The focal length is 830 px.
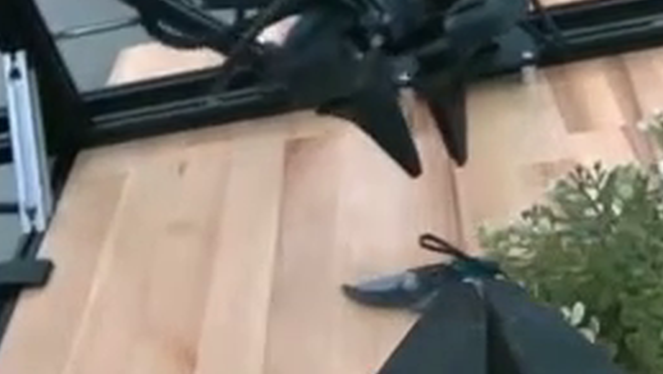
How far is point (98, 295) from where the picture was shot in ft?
2.041

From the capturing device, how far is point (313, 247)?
2.000ft

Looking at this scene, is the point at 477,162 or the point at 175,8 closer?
the point at 477,162

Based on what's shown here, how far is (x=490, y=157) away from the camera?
640 millimetres

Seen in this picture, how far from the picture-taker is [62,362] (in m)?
0.579

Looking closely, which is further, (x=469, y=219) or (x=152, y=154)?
(x=152, y=154)

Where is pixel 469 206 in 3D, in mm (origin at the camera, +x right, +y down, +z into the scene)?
(103, 14, 604)

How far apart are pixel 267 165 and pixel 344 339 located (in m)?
0.209

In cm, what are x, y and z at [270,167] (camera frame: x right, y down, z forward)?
(-4.9, -1.6, 69.8)

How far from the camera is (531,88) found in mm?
698

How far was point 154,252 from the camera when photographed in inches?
25.42

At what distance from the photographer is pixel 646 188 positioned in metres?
0.285

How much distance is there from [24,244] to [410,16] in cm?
38.5

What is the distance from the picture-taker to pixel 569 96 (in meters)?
0.679

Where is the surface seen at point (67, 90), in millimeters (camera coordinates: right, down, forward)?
(-230, -85, 751)

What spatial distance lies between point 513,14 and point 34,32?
0.428 metres

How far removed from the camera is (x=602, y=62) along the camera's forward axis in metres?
0.704

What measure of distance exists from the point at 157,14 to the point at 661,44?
0.432m

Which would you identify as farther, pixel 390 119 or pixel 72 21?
pixel 72 21

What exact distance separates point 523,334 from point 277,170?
24.07 inches

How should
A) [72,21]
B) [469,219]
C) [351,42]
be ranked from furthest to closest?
[72,21]
[469,219]
[351,42]

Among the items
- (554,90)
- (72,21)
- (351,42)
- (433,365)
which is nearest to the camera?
(433,365)

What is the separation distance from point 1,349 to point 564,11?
21.43 inches
